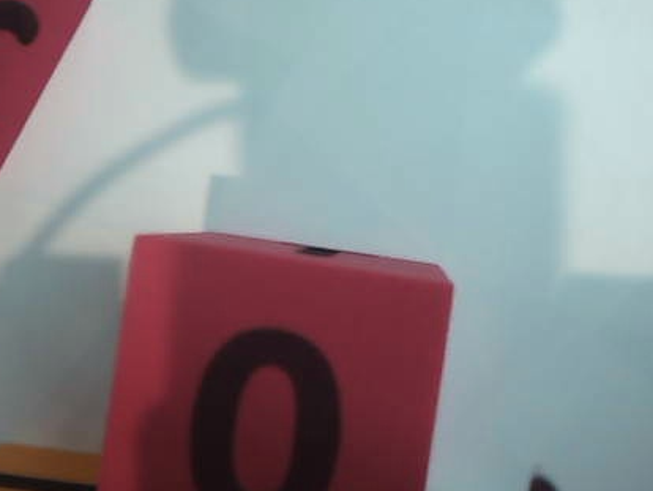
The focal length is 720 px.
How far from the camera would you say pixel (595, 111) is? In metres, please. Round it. 0.15 m
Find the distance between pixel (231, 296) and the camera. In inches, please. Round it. 4 in
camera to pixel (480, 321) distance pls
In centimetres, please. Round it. 16 cm
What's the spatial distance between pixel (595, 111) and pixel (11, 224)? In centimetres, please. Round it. 13 cm
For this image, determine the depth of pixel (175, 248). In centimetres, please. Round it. 11 cm
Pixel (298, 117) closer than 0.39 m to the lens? yes
